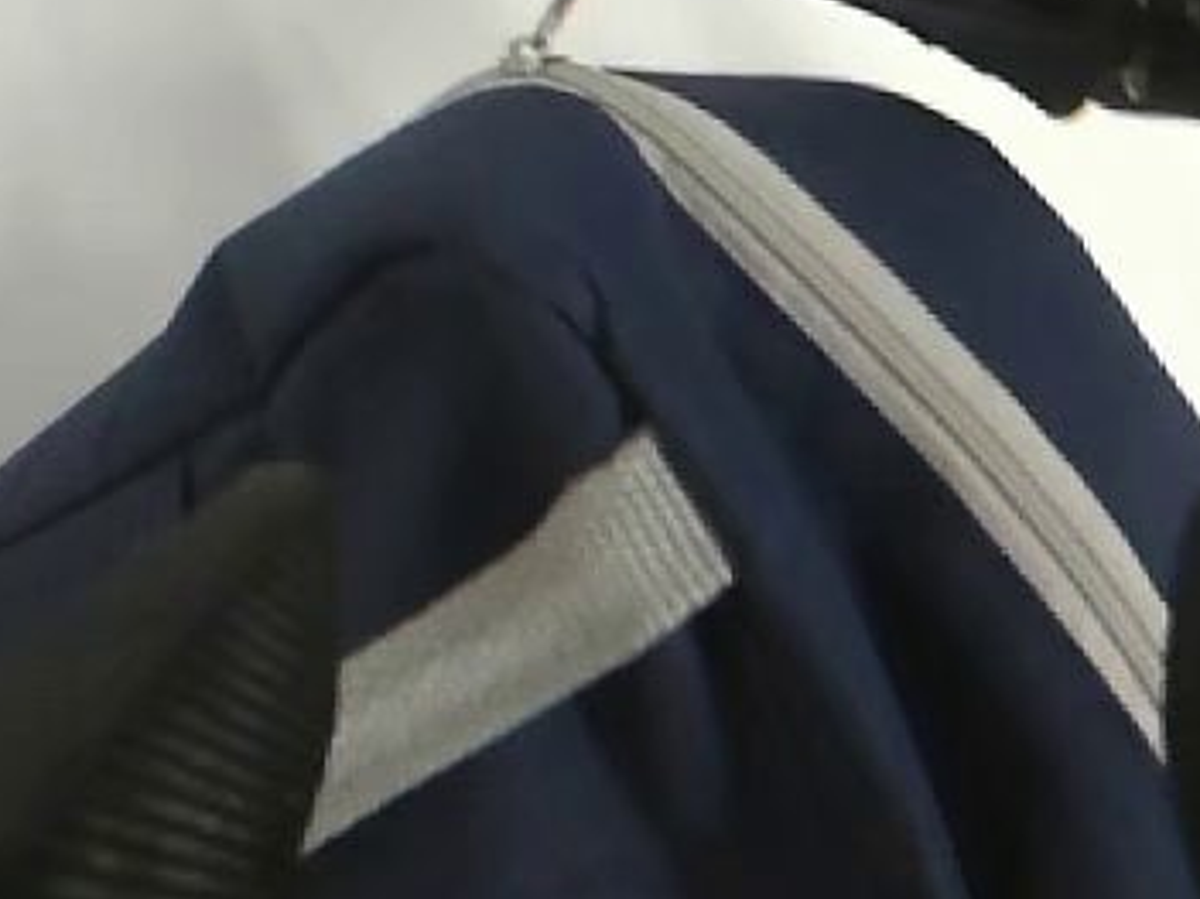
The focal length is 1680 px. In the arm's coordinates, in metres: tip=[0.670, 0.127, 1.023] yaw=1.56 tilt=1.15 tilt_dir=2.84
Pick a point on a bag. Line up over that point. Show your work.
Bag: pixel (504, 312)
Going straight down, the gripper lands: below the picture
Offset right in the picture: about -0.005 m
Offset up in the picture: about 0.059 m
Picture right, in the arm's axes = (cos(yaw), sin(yaw)) = (cos(1.56), sin(1.56)) = (0.011, 1.000)
Picture up, in the arm's axes = (-sin(yaw), cos(yaw)) = (-1.000, 0.011)
Move = offset right * picture right + offset up * picture up = -0.005 * (0.011, 1.000) + 0.059 * (-1.000, 0.011) = (-0.059, -0.004) m
Target = tip + move = (0.670, 0.127) + (-0.059, -0.004) = (0.611, 0.123) m
Length of the move = sqrt((-0.059)^2 + (-0.004)^2) = 0.059 m
Lined up to begin with (within 0.02 m)? 0.059 >= 0.02, so no
